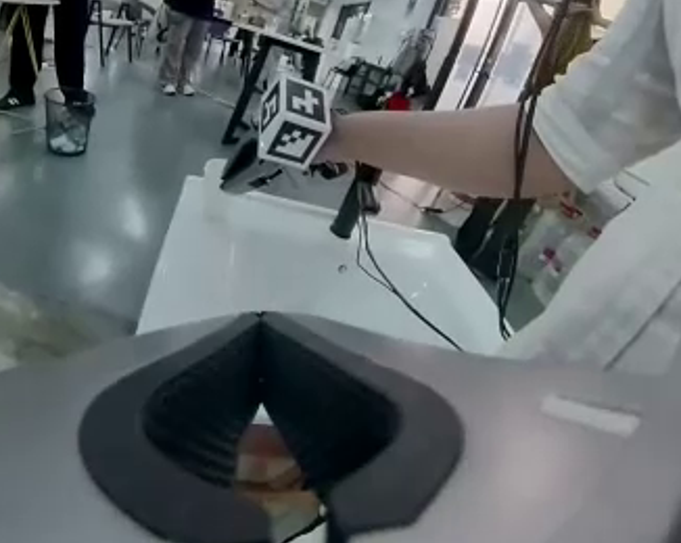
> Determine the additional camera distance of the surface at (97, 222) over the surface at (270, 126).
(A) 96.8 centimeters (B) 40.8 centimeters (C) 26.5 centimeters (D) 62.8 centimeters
D
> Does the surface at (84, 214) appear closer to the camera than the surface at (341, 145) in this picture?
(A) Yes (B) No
B
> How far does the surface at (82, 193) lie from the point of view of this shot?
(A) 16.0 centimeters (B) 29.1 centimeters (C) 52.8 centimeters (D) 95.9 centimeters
D
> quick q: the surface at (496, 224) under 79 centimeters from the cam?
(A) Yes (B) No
B
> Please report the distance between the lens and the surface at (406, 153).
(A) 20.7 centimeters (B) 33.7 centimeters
B
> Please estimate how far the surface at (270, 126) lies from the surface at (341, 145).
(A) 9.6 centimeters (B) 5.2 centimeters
A
